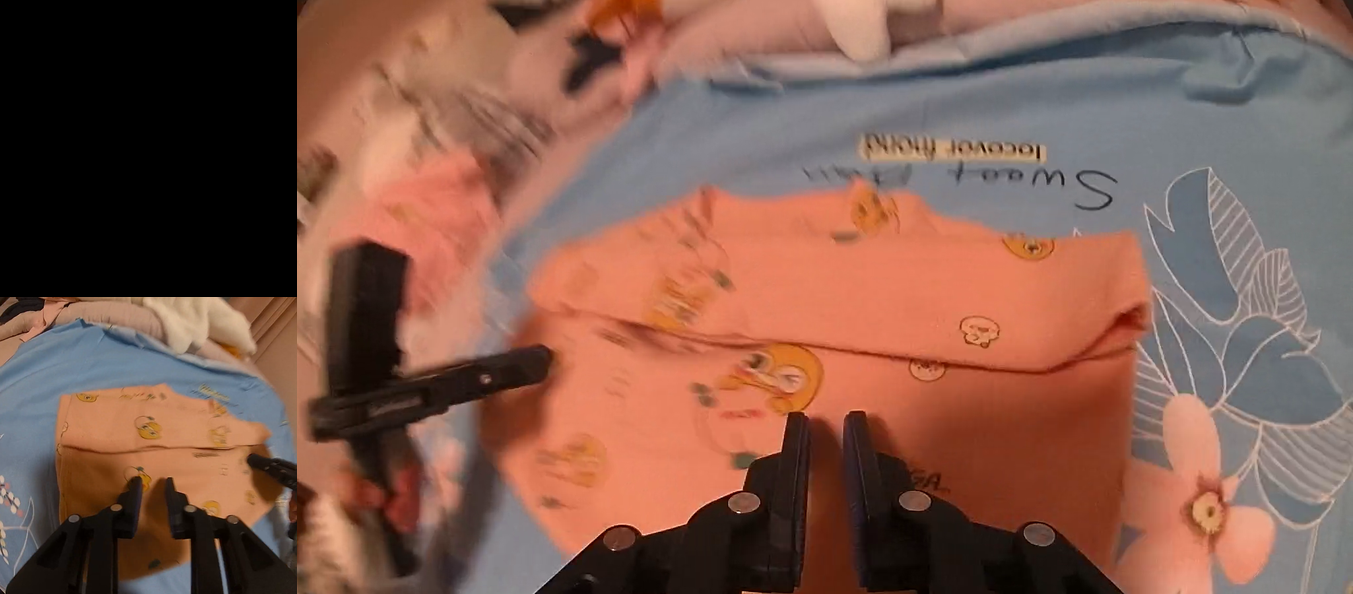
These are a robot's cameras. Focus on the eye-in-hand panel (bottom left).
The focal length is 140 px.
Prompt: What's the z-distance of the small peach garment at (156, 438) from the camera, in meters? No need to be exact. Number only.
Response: 0.14

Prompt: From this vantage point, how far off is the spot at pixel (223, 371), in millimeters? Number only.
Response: 318

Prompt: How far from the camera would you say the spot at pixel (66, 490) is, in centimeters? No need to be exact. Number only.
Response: 10

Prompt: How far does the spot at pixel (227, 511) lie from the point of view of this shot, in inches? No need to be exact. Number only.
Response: 6

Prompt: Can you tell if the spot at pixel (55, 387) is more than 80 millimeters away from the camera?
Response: yes

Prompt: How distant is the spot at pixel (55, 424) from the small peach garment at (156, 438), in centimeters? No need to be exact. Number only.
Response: 11

